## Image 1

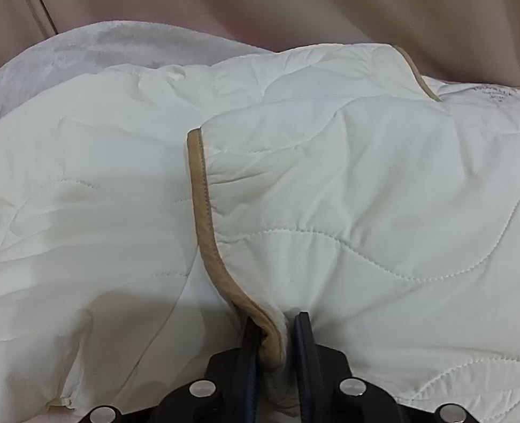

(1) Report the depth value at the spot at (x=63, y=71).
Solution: About 194mm.
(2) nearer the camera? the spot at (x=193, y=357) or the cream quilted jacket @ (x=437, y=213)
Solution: Going with the spot at (x=193, y=357).
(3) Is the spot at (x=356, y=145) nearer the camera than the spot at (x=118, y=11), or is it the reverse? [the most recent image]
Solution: That's the spot at (x=356, y=145).
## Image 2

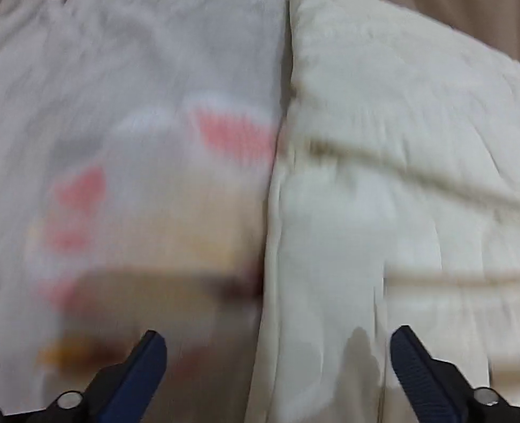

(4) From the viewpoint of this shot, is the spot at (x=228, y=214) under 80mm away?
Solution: No.
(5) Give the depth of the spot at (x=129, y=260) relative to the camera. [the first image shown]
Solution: I'd estimate 124mm.
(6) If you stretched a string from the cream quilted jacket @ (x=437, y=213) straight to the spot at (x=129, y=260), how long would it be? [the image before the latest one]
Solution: About 136mm, straight-line.
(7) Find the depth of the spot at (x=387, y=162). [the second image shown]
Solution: 201mm from the camera.
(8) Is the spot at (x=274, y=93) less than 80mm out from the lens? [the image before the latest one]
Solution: No.
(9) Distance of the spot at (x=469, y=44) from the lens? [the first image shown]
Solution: It's about 209mm away.
